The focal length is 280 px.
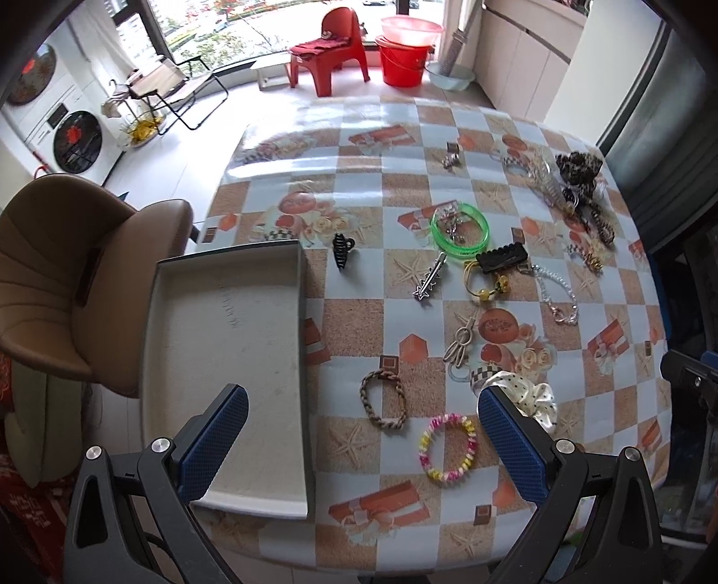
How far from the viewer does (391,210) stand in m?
0.343

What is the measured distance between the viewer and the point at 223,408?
0.093 m

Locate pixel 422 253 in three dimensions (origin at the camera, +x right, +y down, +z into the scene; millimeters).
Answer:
(73, -65, 322)

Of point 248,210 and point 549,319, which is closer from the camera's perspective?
point 549,319

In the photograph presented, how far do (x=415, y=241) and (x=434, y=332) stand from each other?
4.49 inches

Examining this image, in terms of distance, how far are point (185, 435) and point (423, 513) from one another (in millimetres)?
265

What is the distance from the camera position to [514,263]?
310mm

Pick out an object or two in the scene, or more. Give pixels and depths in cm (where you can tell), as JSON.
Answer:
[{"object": "green bangle", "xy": [460, 232]}, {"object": "empty grey tray", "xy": [225, 342], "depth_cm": 29.1}, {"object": "brown braided bracelet", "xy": [384, 400]}, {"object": "red chair", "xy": [333, 54]}, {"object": "brown chair", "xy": [67, 279]}, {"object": "pink-yellow bead bracelet", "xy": [449, 449]}]

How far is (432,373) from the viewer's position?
279 mm

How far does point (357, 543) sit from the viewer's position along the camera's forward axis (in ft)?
0.711

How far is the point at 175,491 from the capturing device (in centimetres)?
4.9

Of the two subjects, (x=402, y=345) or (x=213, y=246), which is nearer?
(x=402, y=345)

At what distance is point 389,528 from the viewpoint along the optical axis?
8.78 inches

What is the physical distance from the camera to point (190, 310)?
304mm

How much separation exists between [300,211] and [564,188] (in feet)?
1.426

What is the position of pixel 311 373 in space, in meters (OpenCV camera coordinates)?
(-0.054, 0.071, 0.284)

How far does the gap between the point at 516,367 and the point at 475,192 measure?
0.806 feet

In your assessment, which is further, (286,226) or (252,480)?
(286,226)
